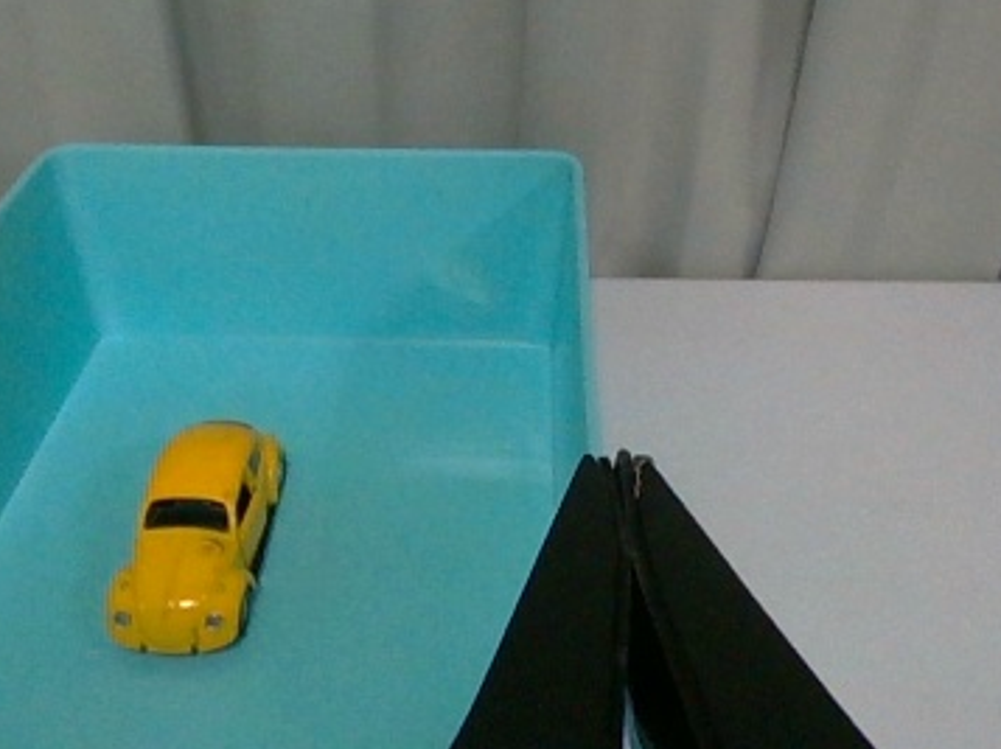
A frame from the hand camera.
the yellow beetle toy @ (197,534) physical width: 43 mm
